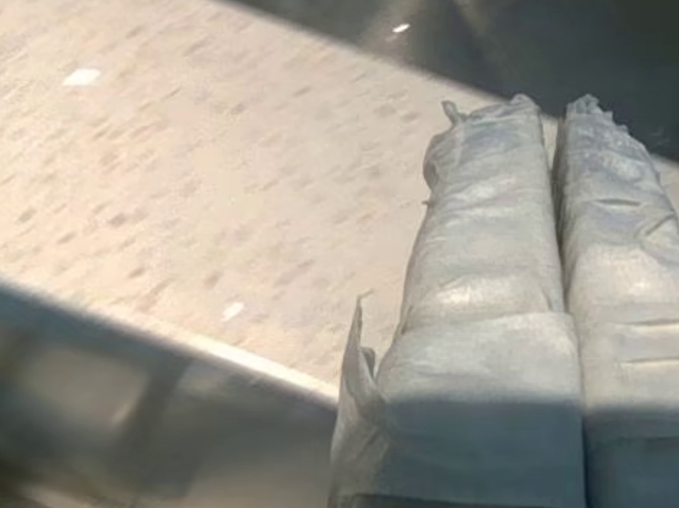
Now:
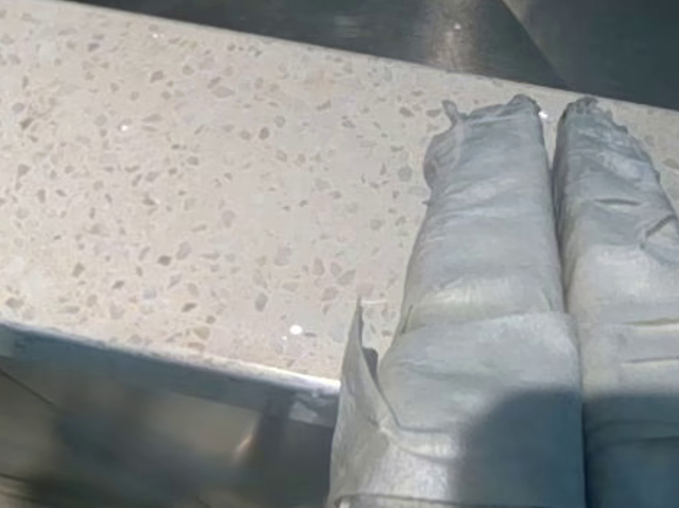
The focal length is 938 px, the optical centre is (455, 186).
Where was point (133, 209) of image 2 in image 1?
[93, 162]
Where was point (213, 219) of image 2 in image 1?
[175, 186]
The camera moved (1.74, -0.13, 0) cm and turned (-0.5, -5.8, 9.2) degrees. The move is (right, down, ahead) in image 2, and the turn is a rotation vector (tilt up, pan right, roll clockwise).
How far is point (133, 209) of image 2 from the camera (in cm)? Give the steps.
In image 1: (93, 162)
Lens distortion: small
Without the rotation = (93, 162) rotated by (0.5, 5.8, -9.2) degrees = (198, 204)
Parallax in x = 198 − 133 = 65 px
Pixels from centre = 198 − 455 = -257 px
Depth = (focal length × move right − pixels from centre × move ahead) / parallax = (938 × 1.74 − (-257) × 0) / 65 = (1632.12 − 0) / 65 = 1632.12 / 65 = 25.1 cm
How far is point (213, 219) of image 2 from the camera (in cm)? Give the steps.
In image 1: (175, 186)
Lens distortion: small
Without the rotation = (175, 186) rotated by (0.5, 5.8, -9.2) degrees = (278, 214)
Parallax in x = 278 − 213 = 65 px
Pixels from centre = 278 − 455 = -177 px
Depth = (focal length × move right − pixels from centre × move ahead) / parallax = (938 × 1.74 − (-177) × 0) / 65 = (1632.12 − 0) / 65 = 1632.12 / 65 = 25.1 cm
